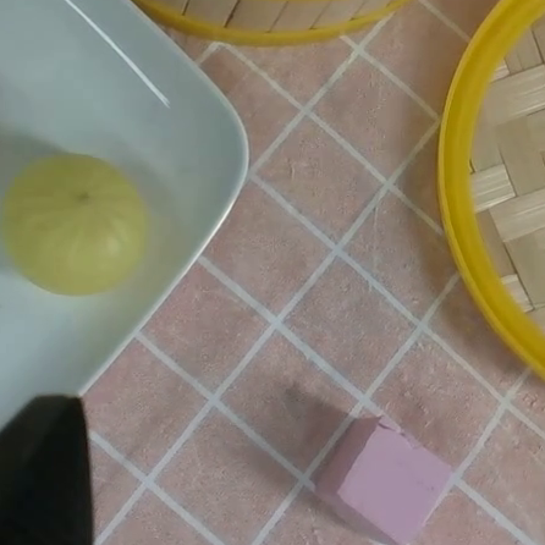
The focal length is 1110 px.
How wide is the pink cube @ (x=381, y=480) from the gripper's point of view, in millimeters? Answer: About 43 mm across.
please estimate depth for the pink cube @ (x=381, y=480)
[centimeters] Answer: It's about 41.6 cm away.
